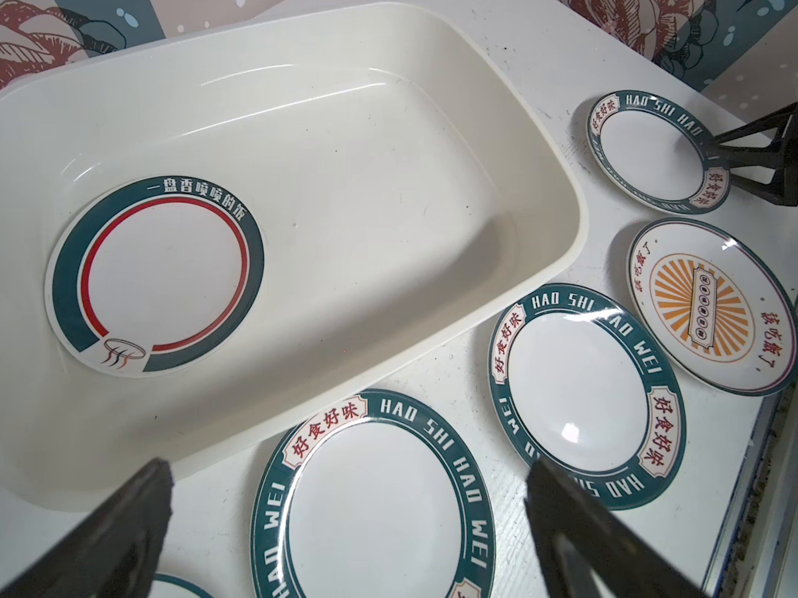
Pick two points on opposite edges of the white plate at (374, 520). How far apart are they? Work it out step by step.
Real size ≈ 17.6 cm
Edges: (257, 493), (487, 493)
Apparent size = 487 - 257 = 230 px
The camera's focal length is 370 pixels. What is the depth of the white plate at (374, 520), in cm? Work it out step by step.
Distance from the camera = focal length · real size / apparent size = 370 · 17.6 / 230 = 28.3 cm
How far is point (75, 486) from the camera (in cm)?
20.5
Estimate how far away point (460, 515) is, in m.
0.28
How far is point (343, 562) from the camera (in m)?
0.27
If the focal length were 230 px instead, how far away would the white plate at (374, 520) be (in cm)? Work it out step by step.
Distance from the camera = focal length · real size / apparent size = 230 · 17.6 / 230 = 17.6 cm
